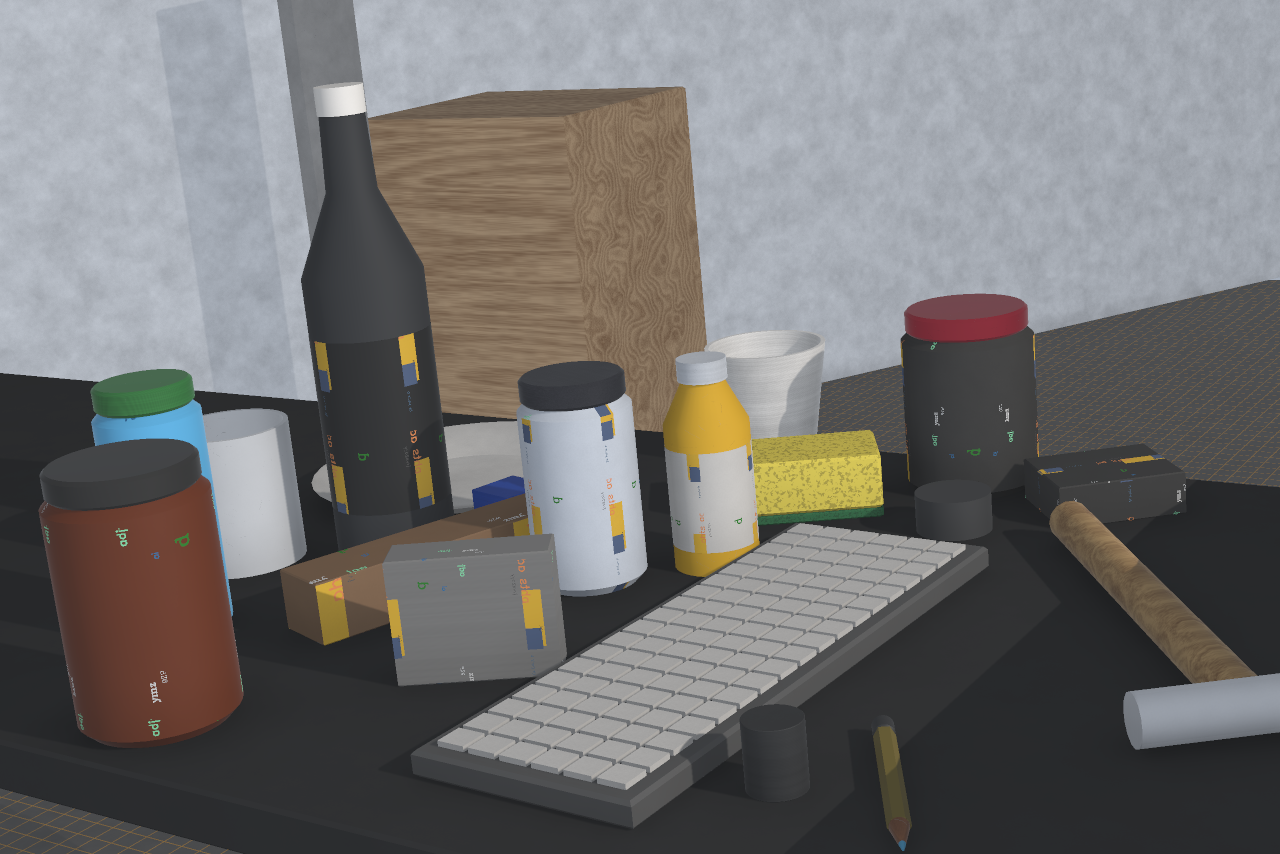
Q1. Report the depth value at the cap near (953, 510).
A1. 118.4 cm

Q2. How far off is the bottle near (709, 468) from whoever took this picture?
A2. 115.0 cm

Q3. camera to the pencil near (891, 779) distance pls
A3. 86.7 cm

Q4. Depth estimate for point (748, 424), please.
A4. 116.2 cm

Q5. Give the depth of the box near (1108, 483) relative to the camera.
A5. 118.8 cm

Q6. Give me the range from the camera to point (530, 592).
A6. 103.0 cm

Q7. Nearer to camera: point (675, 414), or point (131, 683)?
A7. point (131, 683)

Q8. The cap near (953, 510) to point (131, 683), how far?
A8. 49.4 cm

